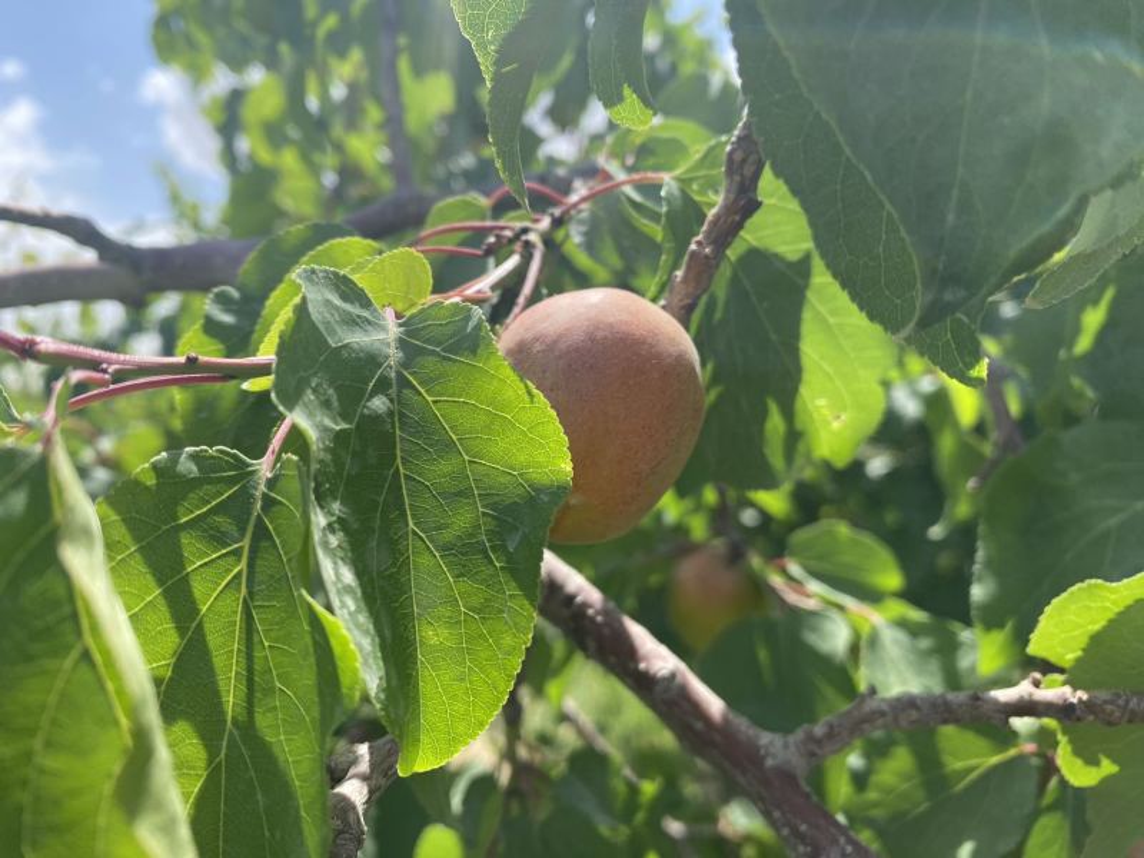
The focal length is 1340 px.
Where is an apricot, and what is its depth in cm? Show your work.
Pixel: (612, 402)
Endpoints: (592, 291), (632, 525)
Size in the image = √((632 - 592)² + (525 - 291)²) = 237 px
True size ≈ 4.1 cm
Distance = focal length × true size / size in the image = 1340 × 4.1 / 237 = 23.2 cm
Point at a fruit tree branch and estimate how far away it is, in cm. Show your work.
Pixel: (718, 225)
Endpoints: (677, 319), (750, 123)
Size in the image = √((750 - 677)² + (319 - 123)²) = 209 px
True size ≈ 3.9 cm
Distance = focal length × true size / size in the image = 1340 × 3.9 / 209 = 25.0 cm
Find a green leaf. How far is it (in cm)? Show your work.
Pixel: (425, 501)
Endpoints: (348, 278), (468, 741)
Size in the image = √((468 - 348)² + (741 - 278)²) = 478 px
True size ≈ 7.0 cm
Distance = focal length × true size / size in the image = 1340 × 7.0 / 478 = 19.6 cm
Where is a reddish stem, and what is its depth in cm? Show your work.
Pixel: (145, 386)
Endpoints: (67, 402), (232, 376)
Size in the image = √((232 - 67)² + (402 - 376)²) = 167 px
True size ≈ 2.5 cm
Distance = focal length × true size / size in the image = 1340 × 2.5 / 167 = 20.1 cm
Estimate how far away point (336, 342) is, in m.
0.196
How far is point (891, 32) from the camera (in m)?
0.169
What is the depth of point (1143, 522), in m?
0.272
